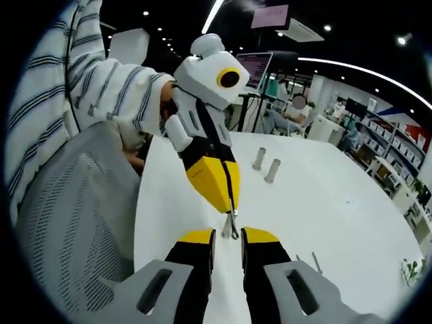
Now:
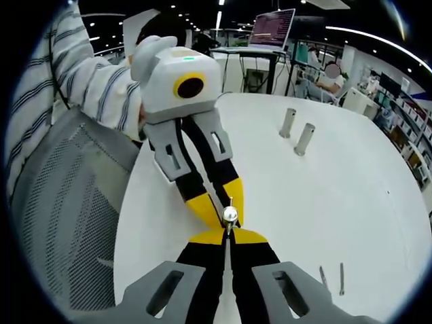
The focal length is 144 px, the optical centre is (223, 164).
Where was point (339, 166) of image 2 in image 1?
[301, 188]
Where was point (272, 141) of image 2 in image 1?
[247, 173]
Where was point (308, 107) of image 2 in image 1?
[275, 142]
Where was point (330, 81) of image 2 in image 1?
[297, 112]
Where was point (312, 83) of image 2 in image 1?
[279, 115]
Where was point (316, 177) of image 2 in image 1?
[283, 198]
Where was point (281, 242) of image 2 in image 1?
hidden
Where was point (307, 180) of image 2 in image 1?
[276, 200]
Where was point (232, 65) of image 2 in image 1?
hidden
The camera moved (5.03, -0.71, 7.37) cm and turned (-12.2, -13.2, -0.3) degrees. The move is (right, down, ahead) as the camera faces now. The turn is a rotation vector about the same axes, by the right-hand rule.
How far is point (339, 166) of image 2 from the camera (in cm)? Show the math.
Same point in image 1: (301, 188)
Lens distortion: too large to triangulate
Depth ≈ 23.8 cm
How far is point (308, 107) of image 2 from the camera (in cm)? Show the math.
Same point in image 1: (275, 142)
Lens distortion: too large to triangulate
Depth ≈ 43.3 cm
